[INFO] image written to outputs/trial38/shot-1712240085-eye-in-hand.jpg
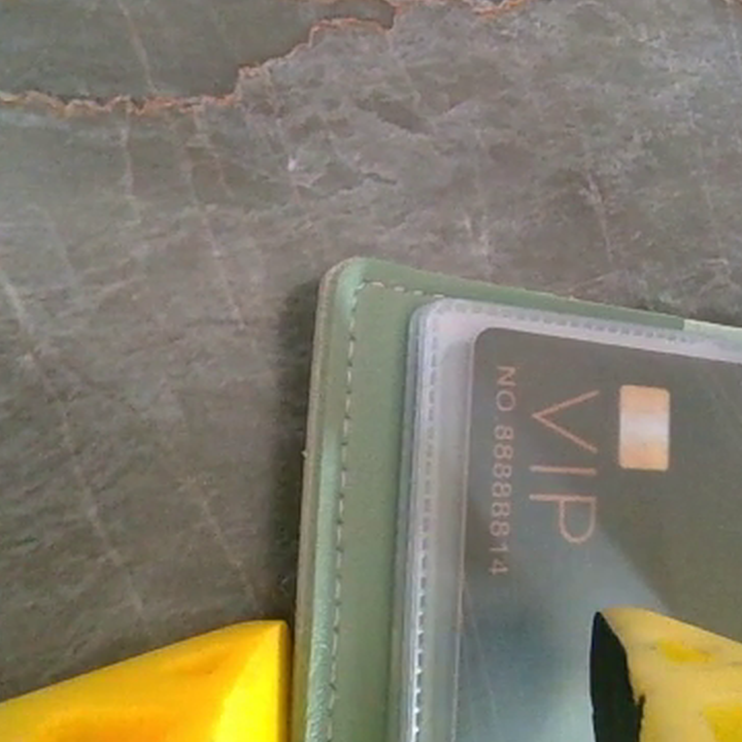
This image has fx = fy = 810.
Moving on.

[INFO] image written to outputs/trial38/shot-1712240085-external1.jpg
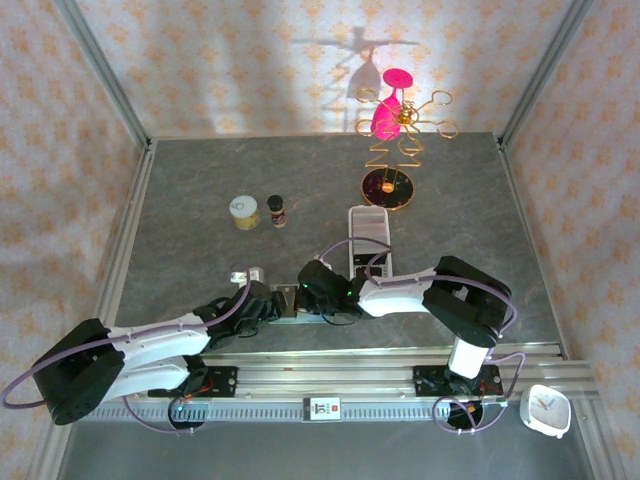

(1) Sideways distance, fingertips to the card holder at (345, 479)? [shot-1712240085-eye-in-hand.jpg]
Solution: About 12 mm to the left, I think.
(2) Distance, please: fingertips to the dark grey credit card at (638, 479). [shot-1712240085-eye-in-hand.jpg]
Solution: Around 33 mm, I'd say.
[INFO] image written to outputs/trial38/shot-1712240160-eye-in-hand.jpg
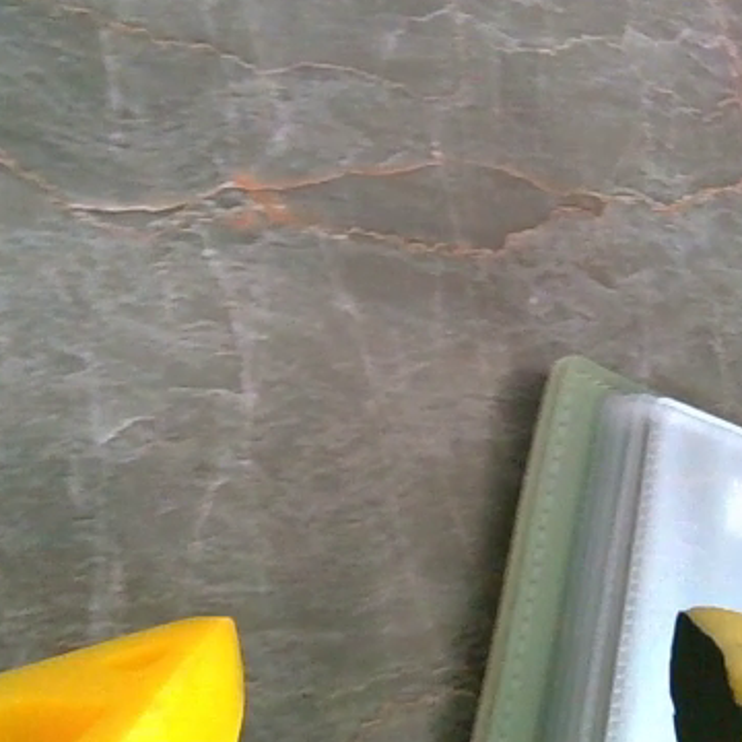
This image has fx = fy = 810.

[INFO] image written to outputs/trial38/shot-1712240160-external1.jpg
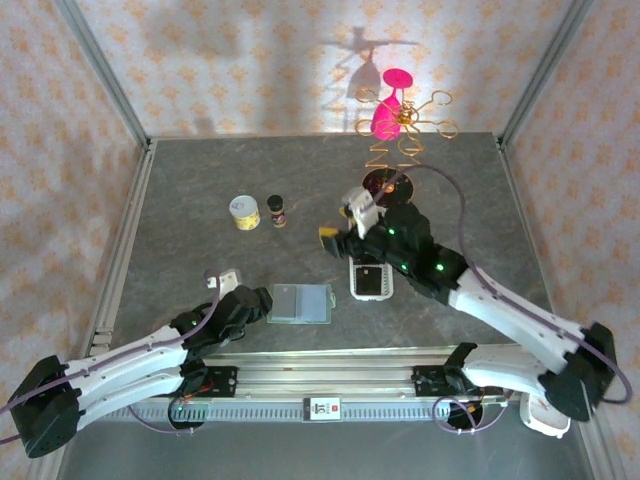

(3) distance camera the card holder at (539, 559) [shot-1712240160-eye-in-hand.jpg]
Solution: About 136 mm.
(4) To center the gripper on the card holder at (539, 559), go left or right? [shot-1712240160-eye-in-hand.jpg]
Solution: That's right.
